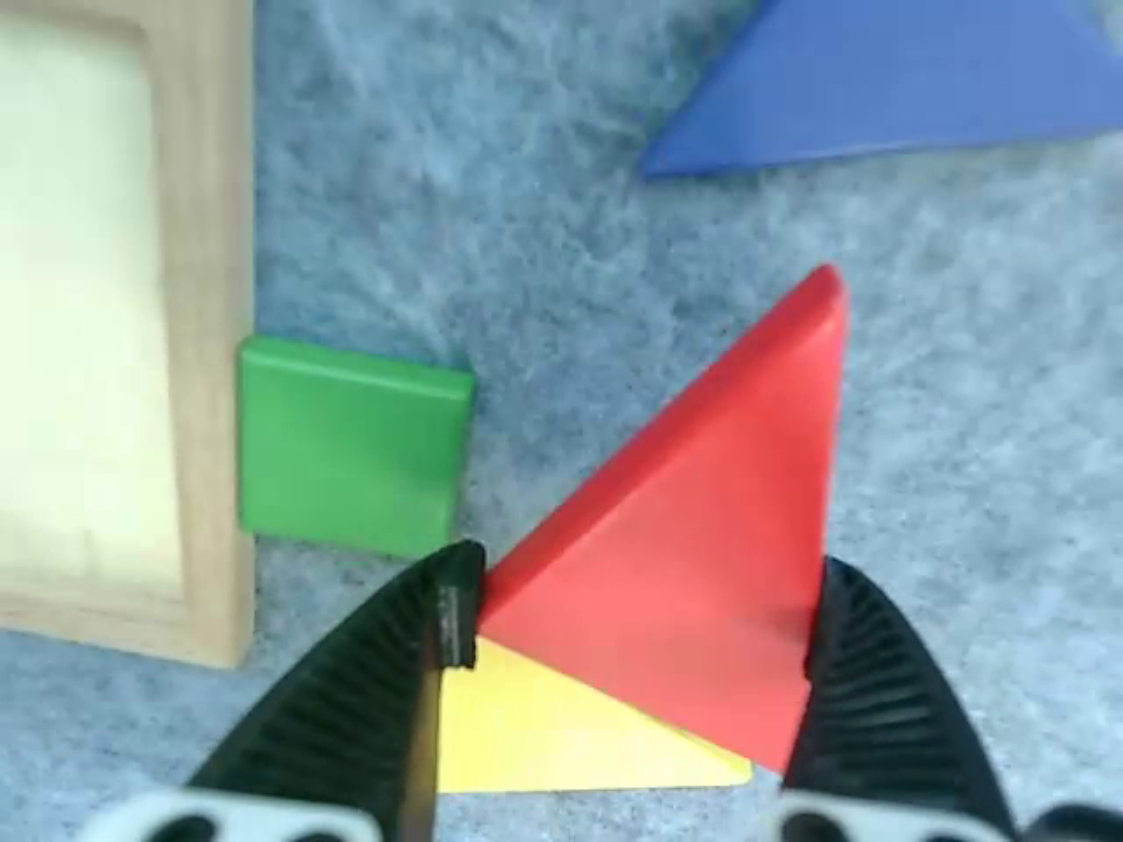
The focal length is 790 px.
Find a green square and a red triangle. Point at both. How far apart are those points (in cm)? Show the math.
Green square: pixel (353, 448), depth ≈ 12.6 cm
Red triangle: pixel (702, 528), depth ≈ 10.3 cm
Difference across the image ≈ 5.3 cm
Depth difference = 12.6 - 10.3 = 2.3 cm
Total distance = √(difference across the image² + depth difference²) = √(5.3² + 2.3²) = 5.8 cm
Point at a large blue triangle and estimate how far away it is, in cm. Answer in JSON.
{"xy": [895, 79], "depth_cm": 9.5}
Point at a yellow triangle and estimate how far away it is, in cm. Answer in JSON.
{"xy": [562, 727], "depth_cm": 15.6}
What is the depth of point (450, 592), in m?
0.106
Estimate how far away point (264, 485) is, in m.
0.131
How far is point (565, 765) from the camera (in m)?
0.162
